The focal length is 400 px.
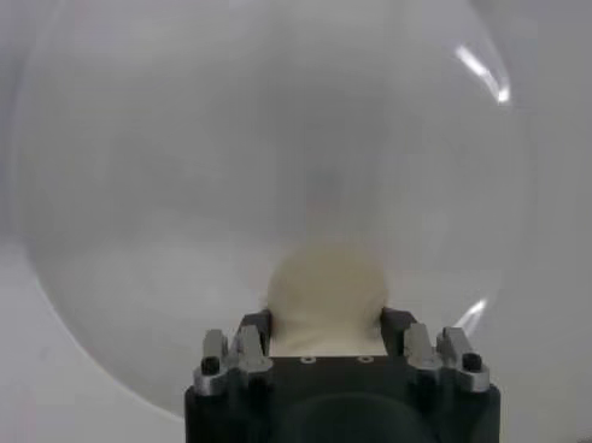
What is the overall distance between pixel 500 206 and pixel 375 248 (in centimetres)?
9.8

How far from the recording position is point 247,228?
25.2 cm

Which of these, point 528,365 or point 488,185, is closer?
point 488,185

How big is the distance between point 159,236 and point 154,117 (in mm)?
69

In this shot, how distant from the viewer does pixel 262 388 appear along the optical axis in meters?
0.146

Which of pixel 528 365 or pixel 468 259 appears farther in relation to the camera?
pixel 528 365

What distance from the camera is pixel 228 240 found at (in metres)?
0.249

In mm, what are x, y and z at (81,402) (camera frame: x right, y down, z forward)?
(-128, 108, 237)

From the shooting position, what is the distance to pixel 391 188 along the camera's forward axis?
0.273 m

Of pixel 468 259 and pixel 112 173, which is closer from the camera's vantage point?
pixel 112 173

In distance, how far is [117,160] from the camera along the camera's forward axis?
0.746ft

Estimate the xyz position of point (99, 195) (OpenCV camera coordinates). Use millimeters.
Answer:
(-111, -15, 227)

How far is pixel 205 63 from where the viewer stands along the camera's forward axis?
9.27 inches

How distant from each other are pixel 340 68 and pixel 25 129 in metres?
0.181

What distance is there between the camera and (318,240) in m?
0.263

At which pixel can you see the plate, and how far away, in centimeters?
(270, 145), 25.1 centimeters

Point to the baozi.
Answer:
(324, 289)

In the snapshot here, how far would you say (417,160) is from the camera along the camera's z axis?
0.274m

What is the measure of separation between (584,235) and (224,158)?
307 mm
